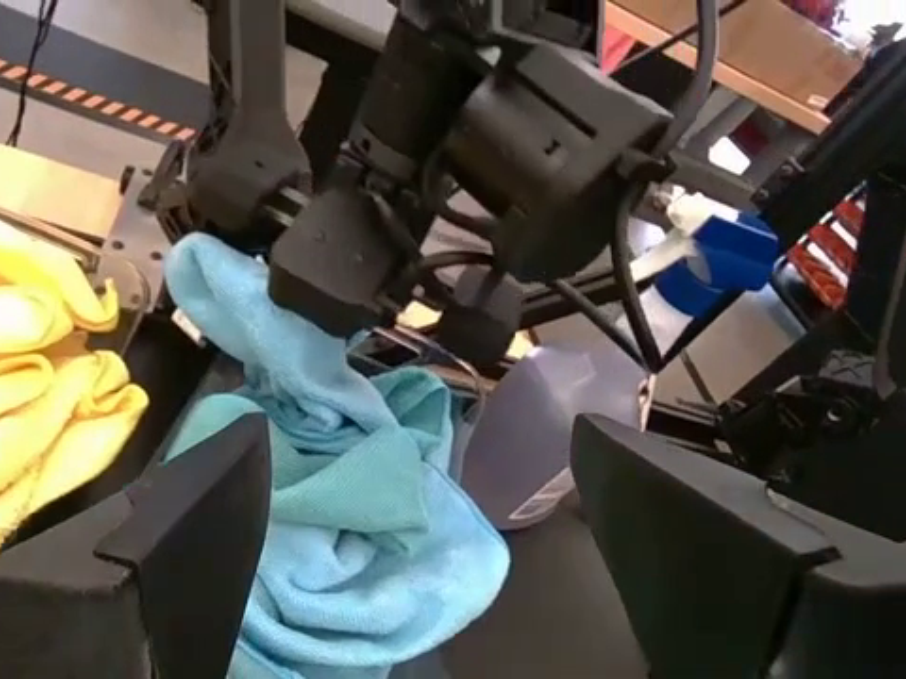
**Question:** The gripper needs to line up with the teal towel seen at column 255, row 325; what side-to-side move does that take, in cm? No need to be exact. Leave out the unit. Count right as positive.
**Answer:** -6

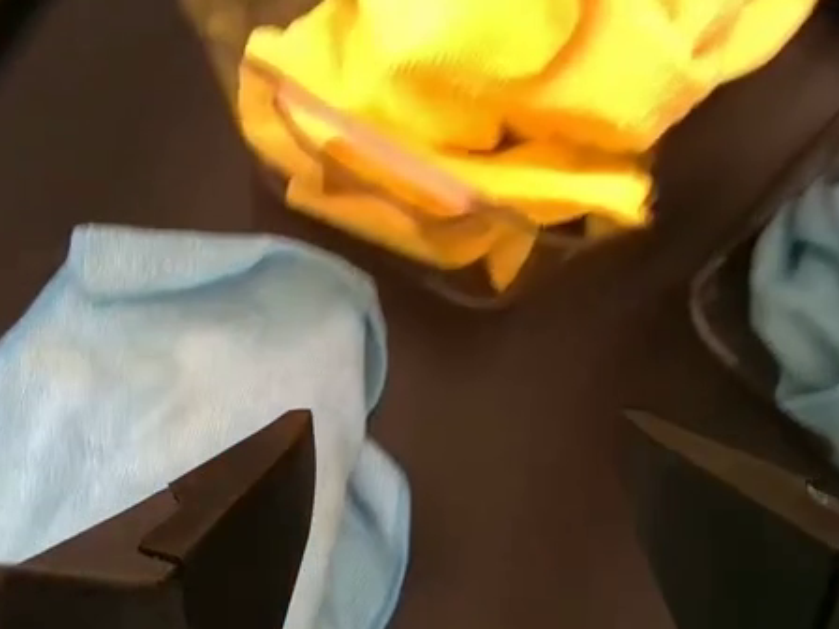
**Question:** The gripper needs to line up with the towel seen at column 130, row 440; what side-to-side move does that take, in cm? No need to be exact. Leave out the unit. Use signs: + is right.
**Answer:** -12

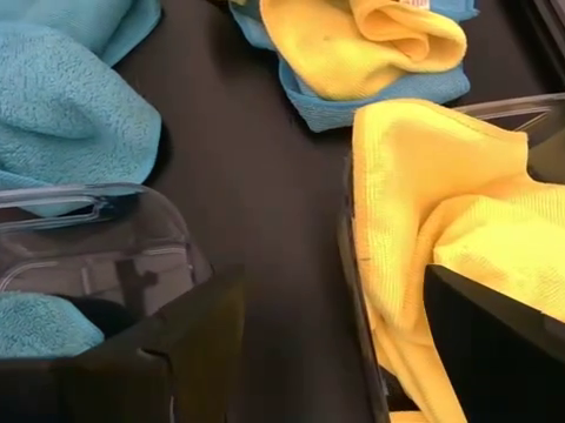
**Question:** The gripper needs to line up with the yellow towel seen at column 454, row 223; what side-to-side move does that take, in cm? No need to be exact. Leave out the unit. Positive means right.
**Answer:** 7

